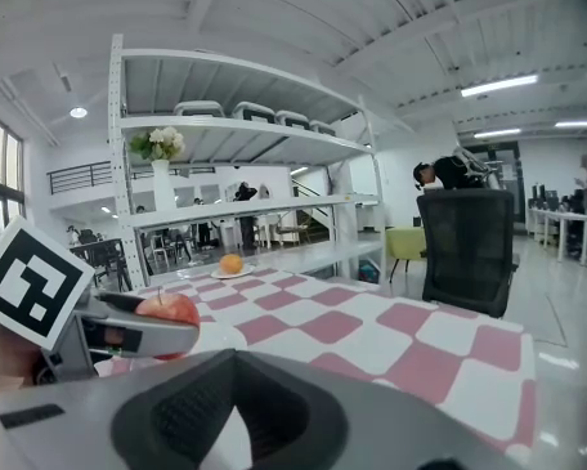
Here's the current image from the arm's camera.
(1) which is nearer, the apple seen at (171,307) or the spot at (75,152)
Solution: apple seen at (171,307)
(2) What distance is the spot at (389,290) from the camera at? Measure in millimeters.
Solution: 2177
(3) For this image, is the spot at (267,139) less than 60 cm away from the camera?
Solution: No.
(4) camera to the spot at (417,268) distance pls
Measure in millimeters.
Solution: 2851
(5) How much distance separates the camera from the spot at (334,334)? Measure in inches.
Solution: 9.7
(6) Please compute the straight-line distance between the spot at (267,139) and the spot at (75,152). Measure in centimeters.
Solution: 649.9
